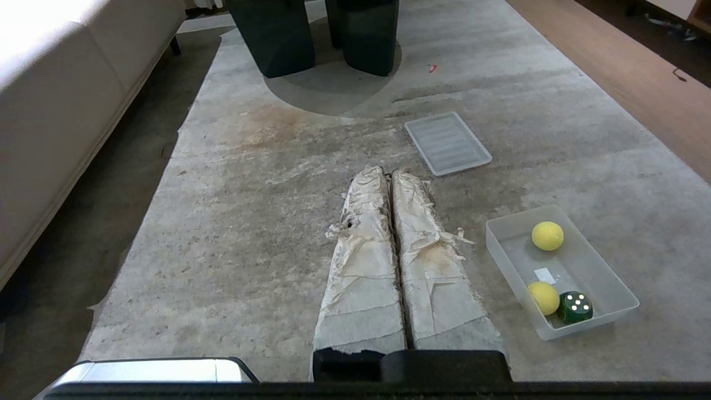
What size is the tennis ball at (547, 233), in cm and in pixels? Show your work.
Real size ≈ 6.6 cm
Edges: (547, 221), (547, 250)
Size in pixels = 250 - 221 = 29 px
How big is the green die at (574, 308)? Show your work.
Real size ≈ 5.7 cm
Edges: (570, 291), (577, 321)
Size in pixels = √((577 - 570)² + (321 - 291)²) = 31 px
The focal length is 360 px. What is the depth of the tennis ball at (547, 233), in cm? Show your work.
Distance from the camera = focal length × real size / size in pixels = 360 × 6.6 / 29 = 81.9 cm
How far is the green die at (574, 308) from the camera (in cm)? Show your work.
Distance from the camera = focal length × real size / size in pixels = 360 × 5.7 / 31 = 66.2 cm
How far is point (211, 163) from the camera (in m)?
1.19
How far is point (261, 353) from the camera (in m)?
0.74
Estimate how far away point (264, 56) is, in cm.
145.5
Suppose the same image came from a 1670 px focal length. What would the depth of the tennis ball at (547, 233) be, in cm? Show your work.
Distance from the camera = focal length × real size / size in pixels = 1670 × 6.6 / 29 = 380.1 cm
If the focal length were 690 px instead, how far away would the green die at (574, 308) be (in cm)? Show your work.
Distance from the camera = focal length × real size / size in pixels = 690 × 5.7 / 31 = 126.9 cm
